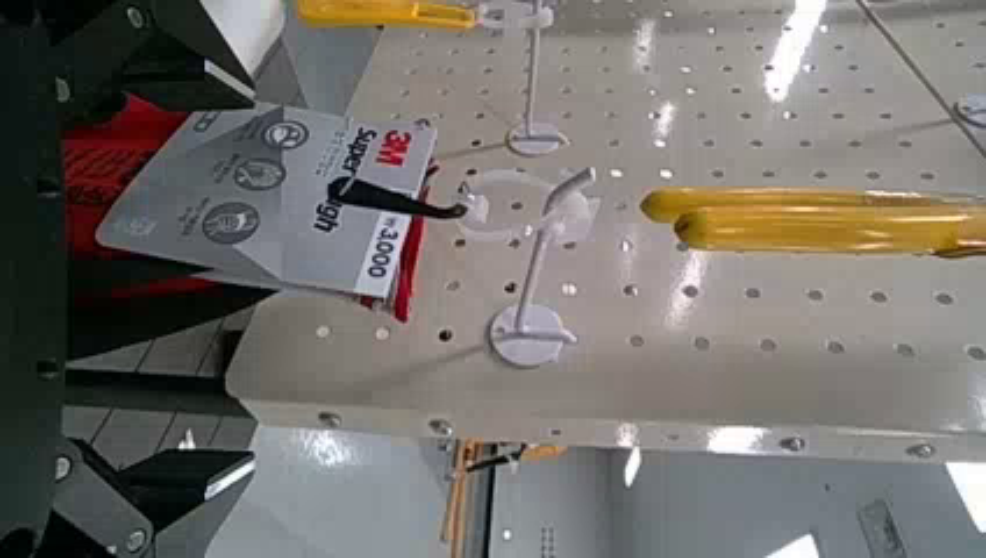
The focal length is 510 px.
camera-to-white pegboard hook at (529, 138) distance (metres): 0.319
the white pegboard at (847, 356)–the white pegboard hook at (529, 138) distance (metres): 0.208
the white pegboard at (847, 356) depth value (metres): 0.217
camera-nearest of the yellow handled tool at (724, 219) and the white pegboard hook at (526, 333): yellow handled tool
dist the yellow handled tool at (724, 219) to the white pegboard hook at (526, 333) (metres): 0.112
